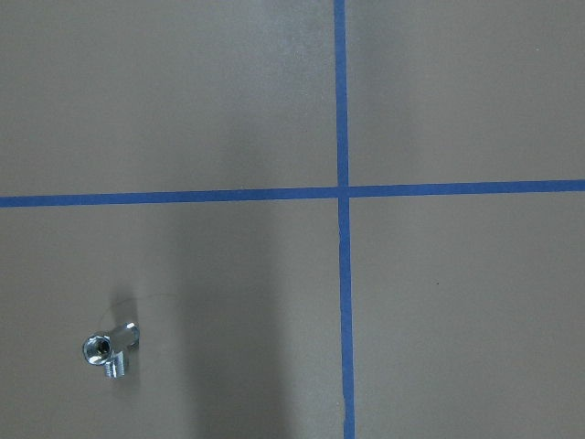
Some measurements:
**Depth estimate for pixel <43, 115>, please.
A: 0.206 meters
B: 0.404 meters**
B

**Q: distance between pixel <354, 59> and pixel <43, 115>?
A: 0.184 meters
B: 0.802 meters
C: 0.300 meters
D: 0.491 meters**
C

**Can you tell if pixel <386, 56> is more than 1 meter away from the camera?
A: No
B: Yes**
A

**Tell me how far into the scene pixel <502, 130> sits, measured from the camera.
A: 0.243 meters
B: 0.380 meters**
B

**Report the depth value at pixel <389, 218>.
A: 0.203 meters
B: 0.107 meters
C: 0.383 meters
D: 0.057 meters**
C

